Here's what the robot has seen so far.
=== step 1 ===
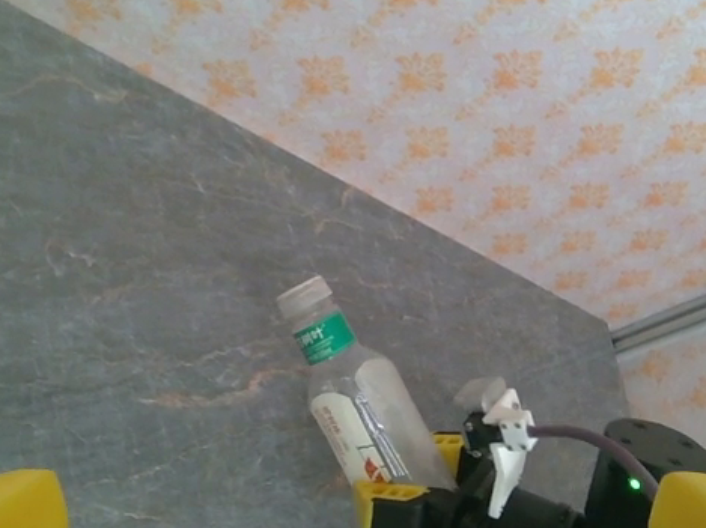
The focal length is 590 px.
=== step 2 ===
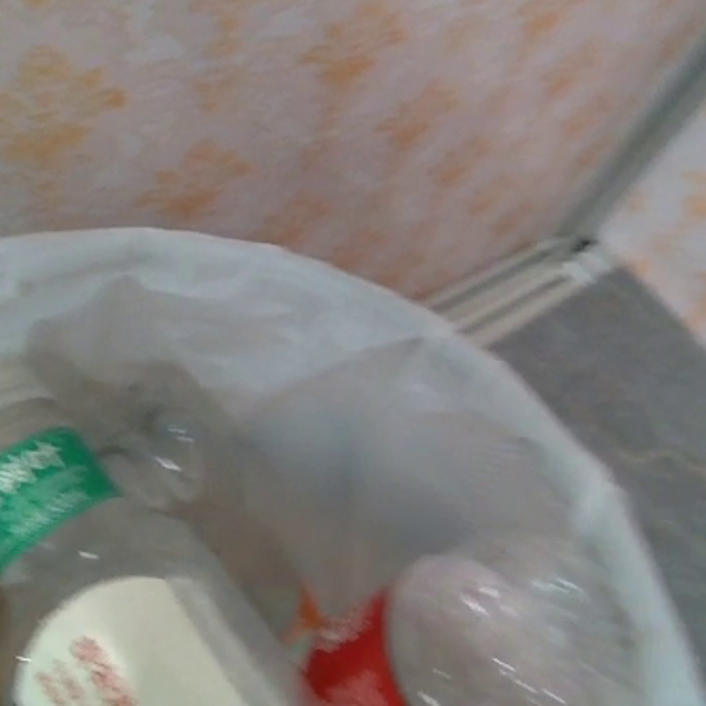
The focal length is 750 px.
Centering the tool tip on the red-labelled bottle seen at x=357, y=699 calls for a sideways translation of 3mm to the right.
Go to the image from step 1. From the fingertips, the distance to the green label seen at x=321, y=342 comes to 334mm.
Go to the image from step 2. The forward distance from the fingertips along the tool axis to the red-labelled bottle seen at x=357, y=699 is 67mm.
